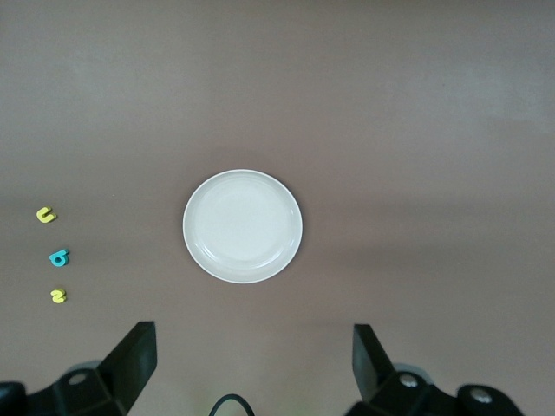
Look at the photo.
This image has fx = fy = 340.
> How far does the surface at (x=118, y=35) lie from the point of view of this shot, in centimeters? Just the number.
51.0
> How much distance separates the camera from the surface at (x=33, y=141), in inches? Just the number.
21.4
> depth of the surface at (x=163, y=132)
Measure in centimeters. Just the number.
54.5
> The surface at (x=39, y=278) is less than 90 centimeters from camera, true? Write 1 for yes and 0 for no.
1
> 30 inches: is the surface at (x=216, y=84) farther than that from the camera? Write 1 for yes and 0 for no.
0
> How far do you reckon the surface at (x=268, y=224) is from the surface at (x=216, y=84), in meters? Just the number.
0.243
